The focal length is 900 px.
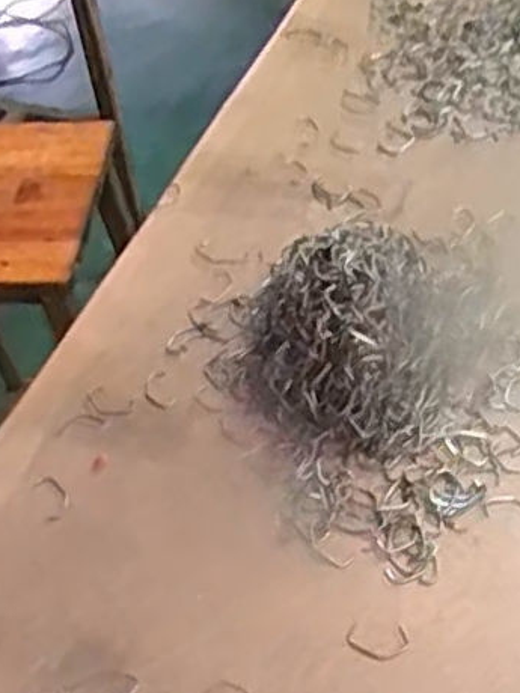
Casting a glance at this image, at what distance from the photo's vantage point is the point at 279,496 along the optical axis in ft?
1.786

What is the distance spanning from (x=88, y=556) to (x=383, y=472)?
0.613 ft

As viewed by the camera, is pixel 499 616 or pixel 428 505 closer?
pixel 499 616

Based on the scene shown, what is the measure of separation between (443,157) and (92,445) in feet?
1.273

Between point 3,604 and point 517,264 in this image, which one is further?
point 517,264

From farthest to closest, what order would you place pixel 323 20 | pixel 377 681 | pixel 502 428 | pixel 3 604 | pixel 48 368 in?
pixel 323 20 → pixel 48 368 → pixel 502 428 → pixel 3 604 → pixel 377 681

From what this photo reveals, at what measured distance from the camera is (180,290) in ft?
2.203

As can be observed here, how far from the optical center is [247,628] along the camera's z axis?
488 millimetres

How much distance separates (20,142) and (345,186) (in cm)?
52.9

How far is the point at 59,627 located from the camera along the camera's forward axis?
49.7 centimetres

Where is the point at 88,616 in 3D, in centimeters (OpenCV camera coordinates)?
(-9.8, 15.4, 50.0)

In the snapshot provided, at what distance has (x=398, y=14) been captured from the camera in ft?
3.043

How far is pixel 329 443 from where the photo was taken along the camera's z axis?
22.22 inches

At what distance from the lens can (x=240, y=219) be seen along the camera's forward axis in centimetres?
73.2

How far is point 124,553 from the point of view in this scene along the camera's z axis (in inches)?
20.88

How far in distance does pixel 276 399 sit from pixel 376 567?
0.443 feet

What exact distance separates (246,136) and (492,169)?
0.697 ft

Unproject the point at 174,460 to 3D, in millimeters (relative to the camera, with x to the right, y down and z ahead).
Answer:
(-55, 74, 576)

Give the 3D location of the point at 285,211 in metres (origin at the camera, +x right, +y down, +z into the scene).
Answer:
(0.021, -0.106, 0.740)

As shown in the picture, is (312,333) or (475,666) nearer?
(475,666)

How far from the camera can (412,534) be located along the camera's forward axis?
0.518 m

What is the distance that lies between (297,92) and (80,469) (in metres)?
0.441

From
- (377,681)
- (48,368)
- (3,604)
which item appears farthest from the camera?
(48,368)
